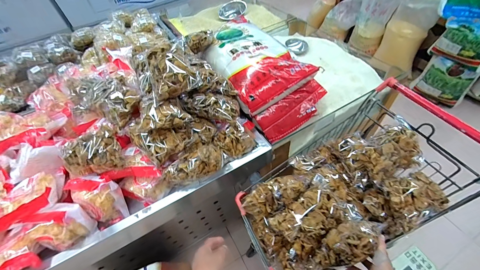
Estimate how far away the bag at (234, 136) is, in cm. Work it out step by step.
Edges: (221, 126), (247, 152)
True size ≈ 12.8 cm
Size in pixels = sqrt((247 - 221)^2 + (152 - 126)^2) = 37 px
Focal length ≈ 220 px
Distance from the camera = focal length * true size / size in pixels = 220 * 12.8 / 37 = 76.1 cm
